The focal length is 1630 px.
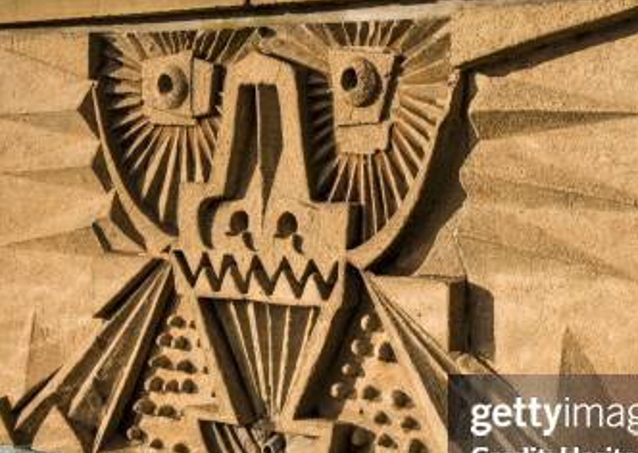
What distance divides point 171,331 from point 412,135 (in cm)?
163

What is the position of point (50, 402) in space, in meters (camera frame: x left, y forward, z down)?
(1.30, 7.91, 0.85)

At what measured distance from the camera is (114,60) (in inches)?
302

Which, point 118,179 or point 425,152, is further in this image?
point 118,179

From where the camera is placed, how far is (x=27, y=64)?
8.04 m

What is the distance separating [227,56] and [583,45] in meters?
1.81

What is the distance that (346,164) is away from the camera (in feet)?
22.2

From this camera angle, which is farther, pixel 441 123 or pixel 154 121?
pixel 154 121

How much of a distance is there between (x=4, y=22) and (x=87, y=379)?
6.01 ft

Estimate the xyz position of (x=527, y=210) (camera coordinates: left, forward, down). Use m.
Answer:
(-0.79, 6.17, -0.06)

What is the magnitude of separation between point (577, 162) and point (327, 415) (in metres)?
1.60

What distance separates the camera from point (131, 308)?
7555mm

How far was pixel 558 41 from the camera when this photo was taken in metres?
6.07

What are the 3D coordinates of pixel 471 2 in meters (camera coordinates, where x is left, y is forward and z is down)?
(-0.59, 6.30, -0.86)

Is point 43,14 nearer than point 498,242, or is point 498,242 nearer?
point 498,242

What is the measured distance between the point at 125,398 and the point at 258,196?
1.24m

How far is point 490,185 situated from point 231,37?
151 cm

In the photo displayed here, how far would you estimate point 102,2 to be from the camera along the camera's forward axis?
7614 millimetres

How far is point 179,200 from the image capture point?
731 centimetres

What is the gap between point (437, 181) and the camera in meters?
6.43

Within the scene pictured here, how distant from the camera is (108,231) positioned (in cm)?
768
